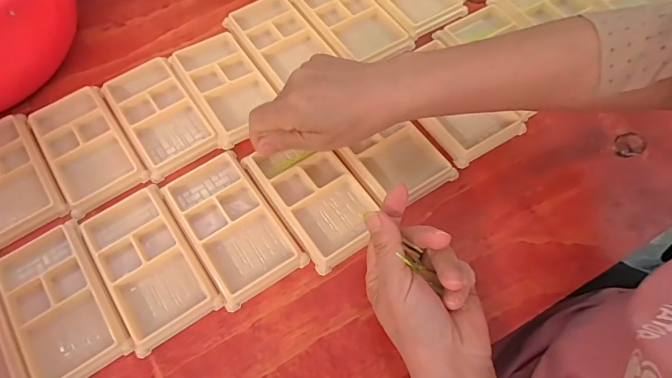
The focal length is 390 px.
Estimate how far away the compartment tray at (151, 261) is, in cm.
33.6
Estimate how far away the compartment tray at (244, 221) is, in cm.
35.0
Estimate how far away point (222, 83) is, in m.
0.395
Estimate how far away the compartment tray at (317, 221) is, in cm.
35.4
